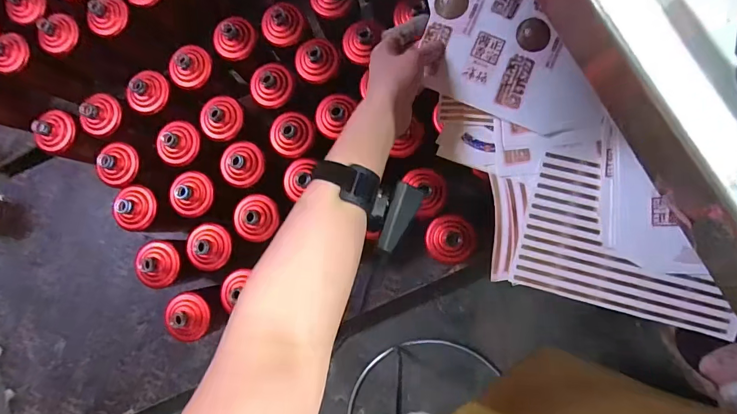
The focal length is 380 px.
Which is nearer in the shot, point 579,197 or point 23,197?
point 579,197

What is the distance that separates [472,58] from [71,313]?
3.278ft

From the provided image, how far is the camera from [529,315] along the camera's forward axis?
2.717 ft

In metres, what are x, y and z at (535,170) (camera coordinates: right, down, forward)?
(0.192, -0.042, 0.440)

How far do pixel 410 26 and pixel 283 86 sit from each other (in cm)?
30.4

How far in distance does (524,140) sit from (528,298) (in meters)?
0.509

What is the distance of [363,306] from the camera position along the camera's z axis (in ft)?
2.675

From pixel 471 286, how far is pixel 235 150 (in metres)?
0.580

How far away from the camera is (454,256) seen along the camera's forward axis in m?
0.614

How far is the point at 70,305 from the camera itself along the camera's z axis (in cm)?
87.8

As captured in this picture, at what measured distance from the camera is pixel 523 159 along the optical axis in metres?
0.447

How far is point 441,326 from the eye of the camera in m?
0.883

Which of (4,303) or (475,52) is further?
(4,303)

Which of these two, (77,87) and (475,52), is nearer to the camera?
(475,52)

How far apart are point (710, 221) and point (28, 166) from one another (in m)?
1.210

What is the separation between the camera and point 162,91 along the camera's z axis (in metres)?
0.711

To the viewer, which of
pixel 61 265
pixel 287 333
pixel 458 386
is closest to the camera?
pixel 287 333

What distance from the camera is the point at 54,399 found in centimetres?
85.0

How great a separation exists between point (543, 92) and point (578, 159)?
84 millimetres

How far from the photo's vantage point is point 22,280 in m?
0.904

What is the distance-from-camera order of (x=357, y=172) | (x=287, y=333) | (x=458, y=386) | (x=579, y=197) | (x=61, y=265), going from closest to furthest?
(x=287, y=333)
(x=357, y=172)
(x=579, y=197)
(x=458, y=386)
(x=61, y=265)

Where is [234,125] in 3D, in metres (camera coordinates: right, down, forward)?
(-0.238, -0.144, 0.680)

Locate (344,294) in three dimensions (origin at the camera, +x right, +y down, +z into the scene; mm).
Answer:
(-20, 72, 316)
